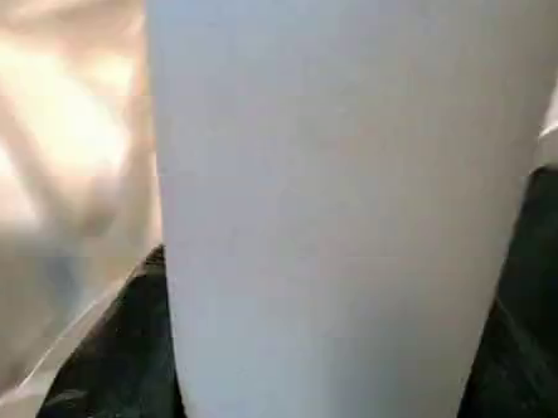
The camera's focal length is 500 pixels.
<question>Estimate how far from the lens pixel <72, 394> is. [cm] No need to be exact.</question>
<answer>Approx. 6 cm.</answer>
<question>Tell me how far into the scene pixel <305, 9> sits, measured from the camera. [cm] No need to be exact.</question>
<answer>Approx. 4 cm.</answer>
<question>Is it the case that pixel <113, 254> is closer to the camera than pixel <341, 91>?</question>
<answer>No.</answer>
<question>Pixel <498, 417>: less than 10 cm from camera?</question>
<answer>Yes.</answer>
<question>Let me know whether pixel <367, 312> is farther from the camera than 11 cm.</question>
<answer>No.</answer>
